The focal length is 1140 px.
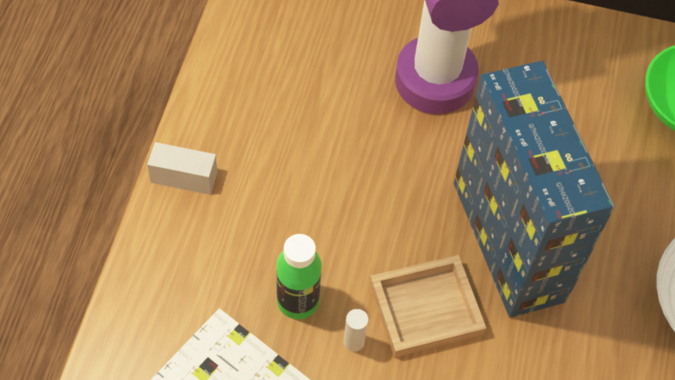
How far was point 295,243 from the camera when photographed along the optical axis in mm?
1095

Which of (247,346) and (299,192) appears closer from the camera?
(247,346)

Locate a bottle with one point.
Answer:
(298, 277)

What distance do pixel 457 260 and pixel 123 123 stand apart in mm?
1087

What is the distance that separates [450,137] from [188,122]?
0.299 metres

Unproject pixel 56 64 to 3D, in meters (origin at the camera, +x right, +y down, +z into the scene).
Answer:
(-0.542, -0.241, 2.197)

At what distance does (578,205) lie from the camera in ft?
3.370

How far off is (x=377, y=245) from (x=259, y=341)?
181 millimetres

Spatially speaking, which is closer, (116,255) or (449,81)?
(116,255)

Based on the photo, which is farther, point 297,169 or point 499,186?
point 297,169

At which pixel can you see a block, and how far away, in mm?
(182,168), 1225 mm

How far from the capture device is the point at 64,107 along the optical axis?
2.147m

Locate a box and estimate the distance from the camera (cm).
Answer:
(530, 188), 104.2 cm

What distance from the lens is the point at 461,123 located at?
1.316 metres

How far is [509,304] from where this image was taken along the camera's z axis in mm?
1180

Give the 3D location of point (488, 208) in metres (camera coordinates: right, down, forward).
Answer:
(0.156, 0.019, 1.172)

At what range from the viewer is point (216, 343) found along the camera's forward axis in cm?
112.8

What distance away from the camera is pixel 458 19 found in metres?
1.182

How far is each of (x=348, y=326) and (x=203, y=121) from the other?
1.057 feet

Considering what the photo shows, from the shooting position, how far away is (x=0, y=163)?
6.821 feet

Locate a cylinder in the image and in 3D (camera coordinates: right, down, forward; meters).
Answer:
[355, 329], at (0.018, 0.137, 1.120)
